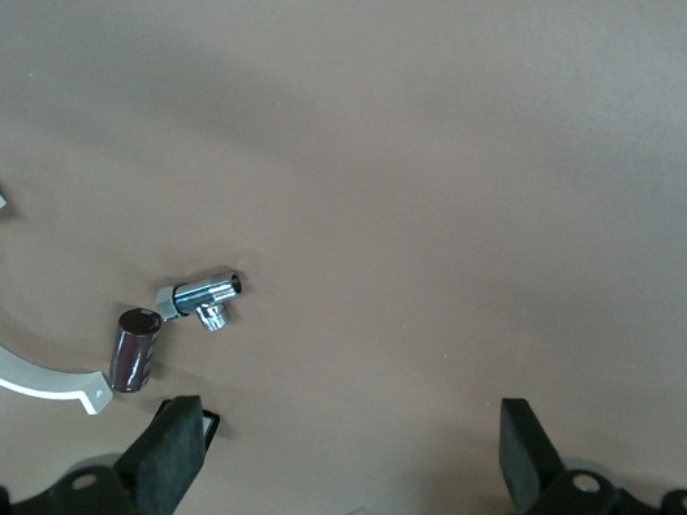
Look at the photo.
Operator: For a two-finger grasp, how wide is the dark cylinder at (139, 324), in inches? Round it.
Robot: Around 1 in.
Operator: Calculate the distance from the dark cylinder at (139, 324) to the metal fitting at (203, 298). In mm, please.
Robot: Around 59 mm.
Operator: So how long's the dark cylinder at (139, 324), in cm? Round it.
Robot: Around 7 cm.
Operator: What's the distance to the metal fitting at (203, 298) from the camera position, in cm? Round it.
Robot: Around 36 cm.
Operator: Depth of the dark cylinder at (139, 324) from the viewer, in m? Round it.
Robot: Around 0.37 m.
